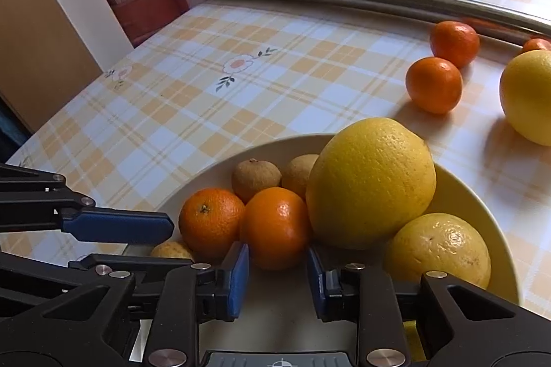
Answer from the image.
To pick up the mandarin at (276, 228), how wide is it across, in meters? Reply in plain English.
The true width of the mandarin at (276, 228) is 0.033 meters.
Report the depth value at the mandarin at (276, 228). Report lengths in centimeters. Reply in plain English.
The mandarin at (276, 228) sits 16.7 centimeters from the camera.
